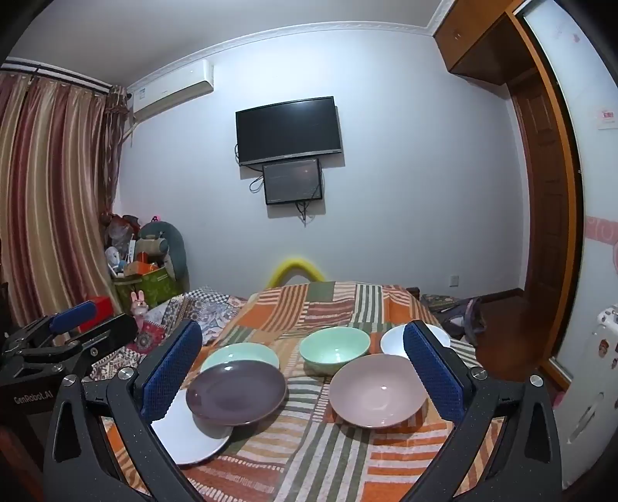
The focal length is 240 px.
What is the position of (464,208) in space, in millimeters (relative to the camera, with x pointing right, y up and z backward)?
(1267, 377, -1530)

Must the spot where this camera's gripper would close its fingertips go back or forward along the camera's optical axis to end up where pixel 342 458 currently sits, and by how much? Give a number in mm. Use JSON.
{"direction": "forward", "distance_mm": 106}

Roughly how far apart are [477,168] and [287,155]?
1.518 m

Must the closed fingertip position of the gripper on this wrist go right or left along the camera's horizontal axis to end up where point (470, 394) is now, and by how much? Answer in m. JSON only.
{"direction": "right", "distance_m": 0.053}

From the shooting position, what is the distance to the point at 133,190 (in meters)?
1.779

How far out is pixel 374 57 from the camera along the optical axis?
4.414 feet

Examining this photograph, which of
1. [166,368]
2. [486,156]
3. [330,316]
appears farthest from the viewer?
[486,156]

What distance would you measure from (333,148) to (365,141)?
0.256 m

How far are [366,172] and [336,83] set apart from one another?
752mm

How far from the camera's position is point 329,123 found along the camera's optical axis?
1455 mm

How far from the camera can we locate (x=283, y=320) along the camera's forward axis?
2.824 feet

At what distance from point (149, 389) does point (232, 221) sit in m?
1.773

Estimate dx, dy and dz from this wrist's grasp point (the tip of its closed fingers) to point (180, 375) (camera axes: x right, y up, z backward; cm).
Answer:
(-5.3, -1.4, 4.6)

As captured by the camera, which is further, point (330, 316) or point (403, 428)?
point (330, 316)

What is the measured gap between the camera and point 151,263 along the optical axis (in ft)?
5.386

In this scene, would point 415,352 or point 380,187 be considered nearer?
point 415,352

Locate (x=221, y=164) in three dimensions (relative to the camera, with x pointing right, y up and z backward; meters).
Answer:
(-0.619, 0.708, -1.659)

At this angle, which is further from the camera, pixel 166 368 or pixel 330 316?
pixel 330 316

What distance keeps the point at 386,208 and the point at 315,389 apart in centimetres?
146.5

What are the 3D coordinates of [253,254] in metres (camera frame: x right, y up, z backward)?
(-0.365, 0.017, -1.778)

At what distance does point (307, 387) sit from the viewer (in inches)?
15.73

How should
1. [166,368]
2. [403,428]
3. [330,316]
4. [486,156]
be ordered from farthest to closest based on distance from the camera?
[486,156] > [330,316] > [403,428] > [166,368]

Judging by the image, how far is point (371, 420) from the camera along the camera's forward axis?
0.300 metres

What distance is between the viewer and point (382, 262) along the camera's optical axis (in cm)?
169.0

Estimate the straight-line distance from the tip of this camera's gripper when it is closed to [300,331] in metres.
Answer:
0.614

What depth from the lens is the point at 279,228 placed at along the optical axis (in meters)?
1.718

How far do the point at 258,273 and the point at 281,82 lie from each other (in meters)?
1.521
